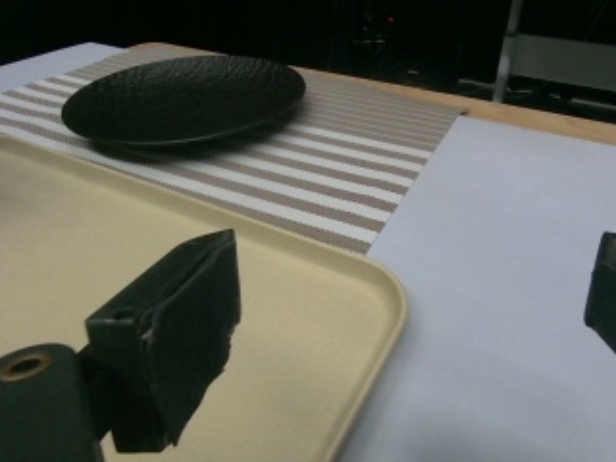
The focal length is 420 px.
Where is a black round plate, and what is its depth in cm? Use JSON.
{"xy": [183, 101], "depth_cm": 40.2}
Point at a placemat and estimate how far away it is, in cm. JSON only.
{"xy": [316, 174], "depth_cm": 31.7}
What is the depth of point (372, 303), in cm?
21.5
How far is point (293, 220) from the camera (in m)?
0.27
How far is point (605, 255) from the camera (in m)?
0.08
